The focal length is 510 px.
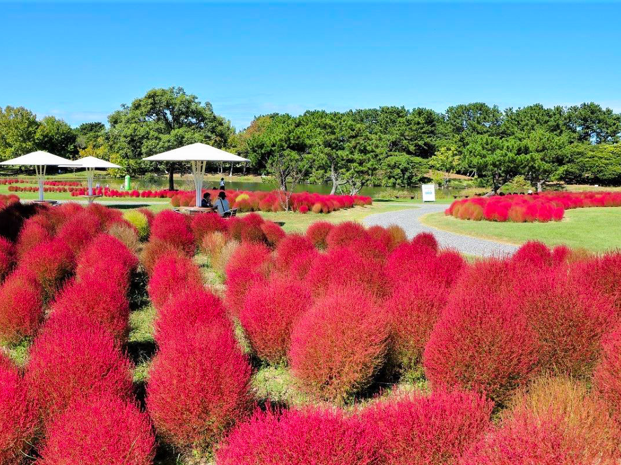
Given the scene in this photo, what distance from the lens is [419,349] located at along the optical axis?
4.82 meters

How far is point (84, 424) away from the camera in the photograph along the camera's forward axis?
2.86 meters

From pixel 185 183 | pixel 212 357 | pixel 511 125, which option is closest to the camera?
pixel 212 357

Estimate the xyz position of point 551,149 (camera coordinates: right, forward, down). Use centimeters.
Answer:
(2411, 5074, -836)

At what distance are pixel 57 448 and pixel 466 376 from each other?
2.79 m

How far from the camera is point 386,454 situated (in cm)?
280

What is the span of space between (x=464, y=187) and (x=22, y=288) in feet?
171

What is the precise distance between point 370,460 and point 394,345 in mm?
2270

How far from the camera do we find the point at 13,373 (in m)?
3.45

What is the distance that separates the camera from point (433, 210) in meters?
27.8

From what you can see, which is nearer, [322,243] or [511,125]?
[322,243]

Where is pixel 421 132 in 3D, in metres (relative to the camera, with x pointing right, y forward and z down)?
(14.92, 68.43, -13.55)

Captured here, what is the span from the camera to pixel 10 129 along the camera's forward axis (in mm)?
68023

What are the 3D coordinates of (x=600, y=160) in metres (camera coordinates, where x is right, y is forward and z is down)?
(31.45, 55.01, -7.86)

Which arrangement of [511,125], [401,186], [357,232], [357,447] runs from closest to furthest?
[357,447] < [357,232] < [401,186] < [511,125]

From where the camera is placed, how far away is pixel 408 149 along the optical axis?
2638 inches

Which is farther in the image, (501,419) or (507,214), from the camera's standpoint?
(507,214)

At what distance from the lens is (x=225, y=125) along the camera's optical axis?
50505 mm

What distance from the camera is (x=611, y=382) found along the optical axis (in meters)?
3.52

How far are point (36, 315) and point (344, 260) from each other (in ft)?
12.2

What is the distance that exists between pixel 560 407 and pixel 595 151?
207 ft

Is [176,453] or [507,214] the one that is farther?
[507,214]

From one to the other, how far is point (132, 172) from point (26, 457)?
52.1 meters
